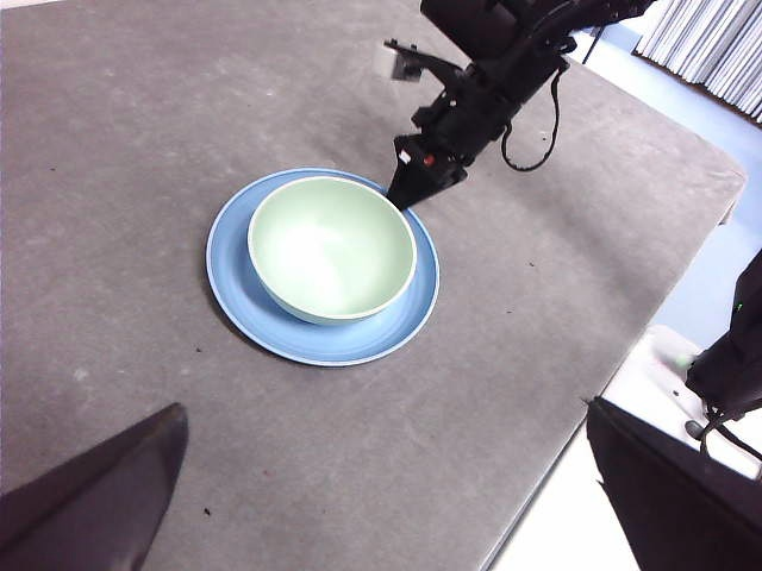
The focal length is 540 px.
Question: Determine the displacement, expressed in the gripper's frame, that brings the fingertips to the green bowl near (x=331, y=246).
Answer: left by 5.7cm; down by 7.3cm; forward by 38.9cm

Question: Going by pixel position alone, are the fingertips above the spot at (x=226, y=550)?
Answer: yep

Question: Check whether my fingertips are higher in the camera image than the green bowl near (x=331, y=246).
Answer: nope

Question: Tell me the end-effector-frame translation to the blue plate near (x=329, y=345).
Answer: left by 5.1cm; down by 12.9cm; forward by 29.1cm

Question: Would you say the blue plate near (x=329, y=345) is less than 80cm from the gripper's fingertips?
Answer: yep

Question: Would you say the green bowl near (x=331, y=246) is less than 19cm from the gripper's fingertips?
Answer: nope

